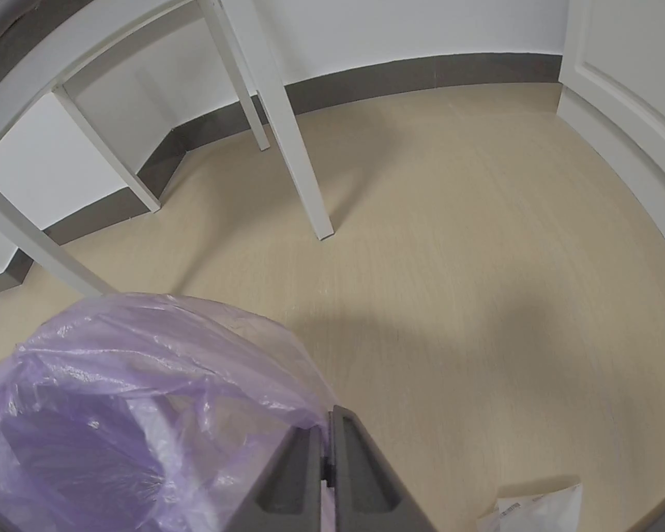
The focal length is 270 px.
(1) How far away does pixel <512, 292> sit from the point where this was shot?
[a] 11 cm [b] 18 cm [c] 51 cm [d] 30 cm
Solution: d
(2) Give me the depth of pixel <382, 121>.
[a] 31 cm [b] 115 cm [c] 59 cm
Solution: c
(3) What's the distance to pixel <478, 271> from the camera position?
[a] 140 cm [b] 288 cm [c] 33 cm [d] 68 cm
Solution: c
(4) How far off is pixel <522, 100> from whoever took this picture?
[a] 55 cm [b] 39 cm
Solution: a
(5) What distance is pixel <270, 289> from the camera at?
[a] 85 cm [b] 187 cm [c] 39 cm [d] 18 cm
Solution: c
(6) Along the viewing direction, how far away is pixel <567, 241>?
[a] 49 cm [b] 32 cm
Solution: b
(7) What is the distance between the camera and pixel <460, 260>?
[a] 34 cm [b] 67 cm
Solution: a
